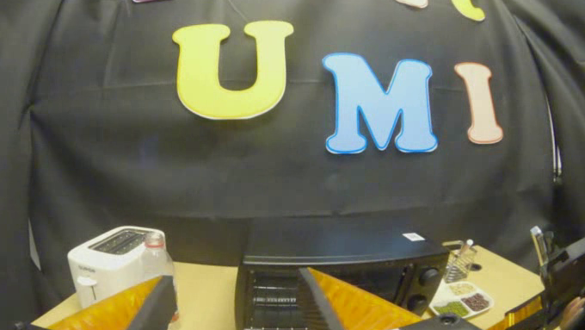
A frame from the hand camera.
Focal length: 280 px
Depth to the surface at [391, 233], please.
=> 51.8 cm
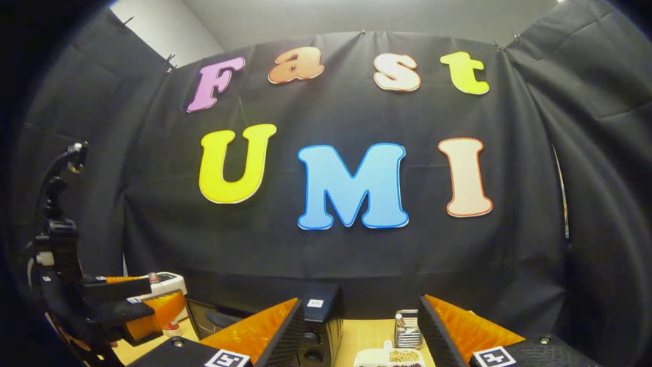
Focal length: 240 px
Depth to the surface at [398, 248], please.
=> 63.0 cm
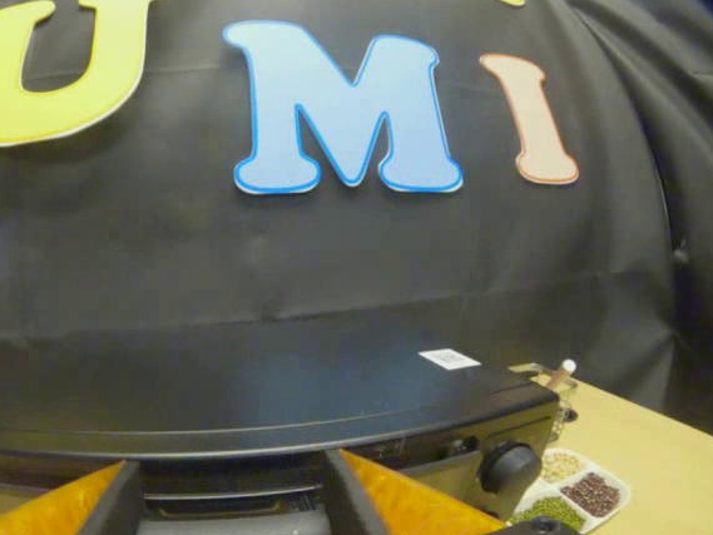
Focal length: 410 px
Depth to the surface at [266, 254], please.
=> 51.5 cm
